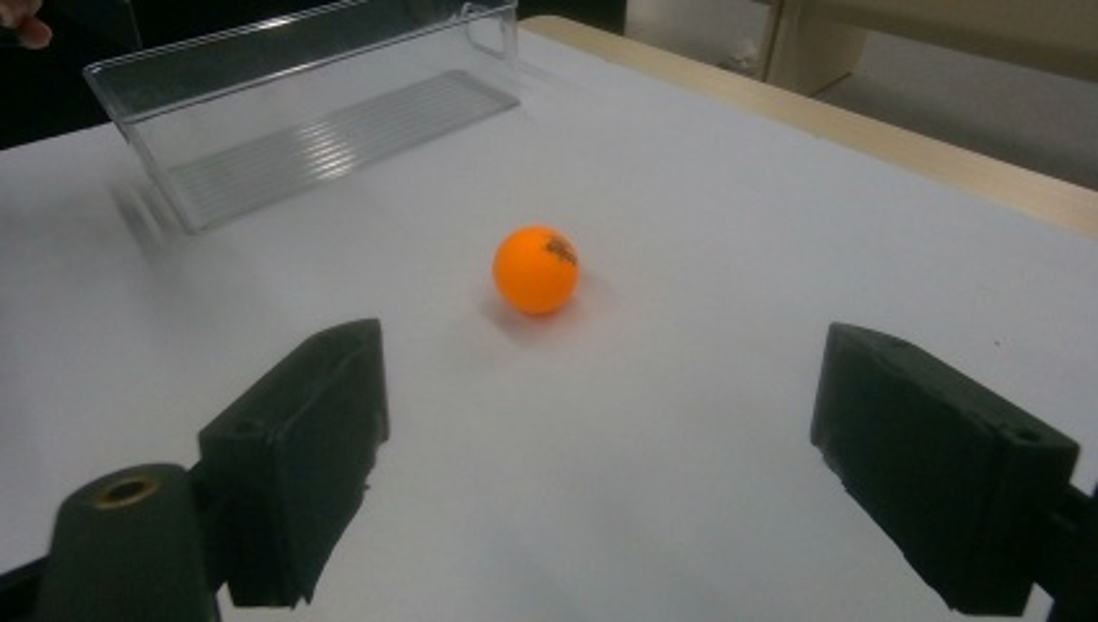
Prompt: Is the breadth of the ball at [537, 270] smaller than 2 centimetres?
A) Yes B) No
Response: B) No

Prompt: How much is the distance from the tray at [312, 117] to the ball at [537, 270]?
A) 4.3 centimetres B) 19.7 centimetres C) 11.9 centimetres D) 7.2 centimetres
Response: B) 19.7 centimetres

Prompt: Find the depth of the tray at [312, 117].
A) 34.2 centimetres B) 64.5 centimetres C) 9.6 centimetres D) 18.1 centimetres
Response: A) 34.2 centimetres

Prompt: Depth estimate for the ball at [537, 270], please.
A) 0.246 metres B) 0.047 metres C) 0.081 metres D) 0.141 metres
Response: A) 0.246 metres

